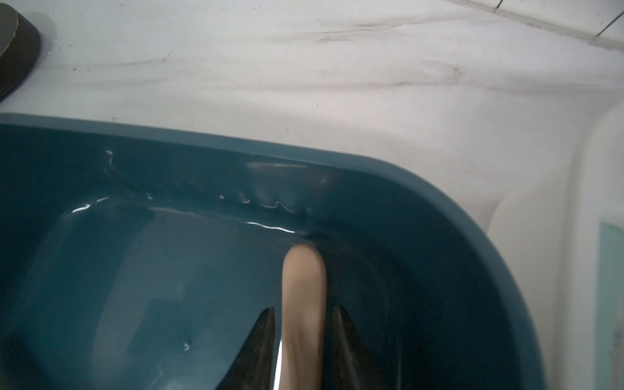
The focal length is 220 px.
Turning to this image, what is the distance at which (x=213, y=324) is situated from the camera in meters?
0.117

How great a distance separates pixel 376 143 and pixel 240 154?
0.101m

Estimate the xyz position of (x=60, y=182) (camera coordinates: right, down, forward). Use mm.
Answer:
(-142, -7, 127)

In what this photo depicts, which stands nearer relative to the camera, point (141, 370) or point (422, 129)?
point (141, 370)

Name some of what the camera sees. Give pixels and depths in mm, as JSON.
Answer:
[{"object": "blue box", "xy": [439, 202], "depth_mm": 67}]

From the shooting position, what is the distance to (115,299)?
0.126 meters

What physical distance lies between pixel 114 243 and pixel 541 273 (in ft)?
0.782

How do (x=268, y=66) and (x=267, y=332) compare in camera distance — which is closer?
(x=267, y=332)

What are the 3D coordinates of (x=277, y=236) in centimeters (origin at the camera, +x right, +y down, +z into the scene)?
(-1.6, 2.3, 12.8)

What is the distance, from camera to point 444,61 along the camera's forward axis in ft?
0.552

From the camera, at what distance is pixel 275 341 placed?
0.347 feet

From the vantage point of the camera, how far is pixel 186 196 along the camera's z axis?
0.129 meters

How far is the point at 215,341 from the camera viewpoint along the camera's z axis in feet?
0.373

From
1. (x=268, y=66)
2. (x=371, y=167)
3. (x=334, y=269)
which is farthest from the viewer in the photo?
(x=268, y=66)

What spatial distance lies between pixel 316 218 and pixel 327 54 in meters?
0.138

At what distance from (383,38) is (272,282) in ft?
0.640

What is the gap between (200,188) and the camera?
115mm

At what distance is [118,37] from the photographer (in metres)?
0.212
